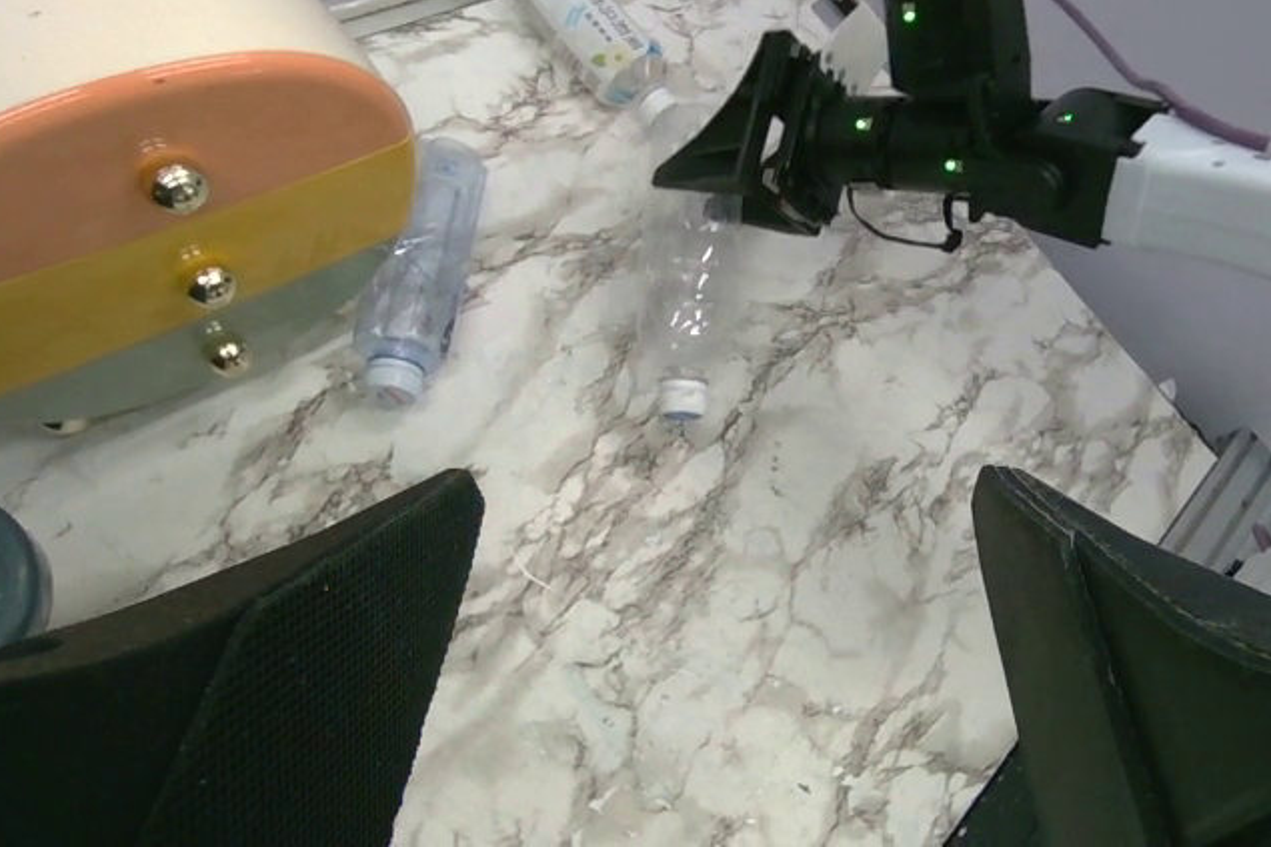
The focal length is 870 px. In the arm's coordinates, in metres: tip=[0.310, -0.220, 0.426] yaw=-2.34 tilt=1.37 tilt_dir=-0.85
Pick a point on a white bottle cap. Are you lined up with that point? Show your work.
White bottle cap: pixel (395, 381)
Spot straight below the gripper: (474, 722)
Gap right in the image: about -0.076 m
Gap up in the image: about 0.182 m
Image right, in the arm's axes = (cos(yaw), sin(yaw)) = (cos(-2.34), sin(-2.34)) = (-0.696, -0.718)
Image up, in the arm's axes = (-sin(yaw), cos(yaw)) = (0.718, -0.696)
Move = gap right * image right + gap up * image up = -0.076 * (-0.696, -0.718) + 0.182 * (0.718, -0.696) = (0.184, -0.072) m
New position = tip + move = (0.310, -0.220) + (0.184, -0.072) = (0.494, -0.292) m
Length of the move = sqrt(0.184^2 + (-0.072)^2) = 0.198 m
Lined up (within 0.02 m)? 0.198 >= 0.02, so no
